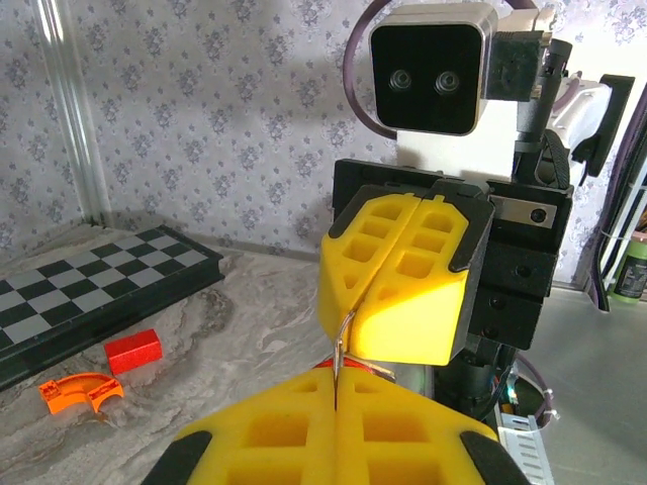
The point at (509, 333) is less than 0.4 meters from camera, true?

yes

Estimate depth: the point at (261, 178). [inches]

It's about 30.9 inches away.

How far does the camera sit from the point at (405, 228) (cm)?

Around 13.7 centimeters.

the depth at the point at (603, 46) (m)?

0.575 meters.

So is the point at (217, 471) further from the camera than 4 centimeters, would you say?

yes

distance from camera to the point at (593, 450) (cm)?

It's roughly 42.9 centimeters from the lens.

